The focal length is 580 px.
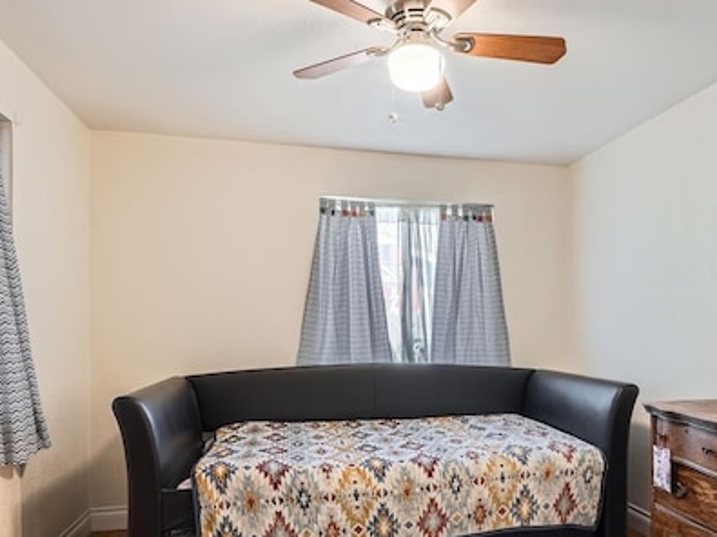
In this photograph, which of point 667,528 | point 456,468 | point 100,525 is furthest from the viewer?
point 100,525

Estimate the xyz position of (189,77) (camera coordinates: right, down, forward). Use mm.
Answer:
(-743, -857, 2801)

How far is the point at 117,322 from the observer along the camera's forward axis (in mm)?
3612

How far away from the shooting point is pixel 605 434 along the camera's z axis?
2.64 meters

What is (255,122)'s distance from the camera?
3.40 m

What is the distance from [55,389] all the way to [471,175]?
8.96 feet

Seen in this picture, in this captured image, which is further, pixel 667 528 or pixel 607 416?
pixel 607 416

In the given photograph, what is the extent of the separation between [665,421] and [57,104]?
3199mm

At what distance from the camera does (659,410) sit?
2188 millimetres

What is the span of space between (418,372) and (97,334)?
1895 mm

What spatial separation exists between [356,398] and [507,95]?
1.91m

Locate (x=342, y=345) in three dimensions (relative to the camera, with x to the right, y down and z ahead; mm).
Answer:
(-91, 494, 3725)

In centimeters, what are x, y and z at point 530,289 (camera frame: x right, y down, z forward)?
(121, 15, 396)

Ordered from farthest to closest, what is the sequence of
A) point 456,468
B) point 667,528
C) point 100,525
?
1. point 100,525
2. point 456,468
3. point 667,528

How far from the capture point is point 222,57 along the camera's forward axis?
257 cm

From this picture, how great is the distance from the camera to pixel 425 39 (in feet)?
6.46

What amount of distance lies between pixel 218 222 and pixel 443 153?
150 centimetres

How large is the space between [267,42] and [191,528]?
197 cm

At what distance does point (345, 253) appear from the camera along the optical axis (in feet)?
12.4

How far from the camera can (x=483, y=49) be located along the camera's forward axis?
6.59 feet

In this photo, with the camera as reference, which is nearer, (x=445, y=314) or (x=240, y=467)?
(x=240, y=467)

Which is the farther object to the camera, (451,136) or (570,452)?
(451,136)

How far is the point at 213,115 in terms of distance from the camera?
331 centimetres
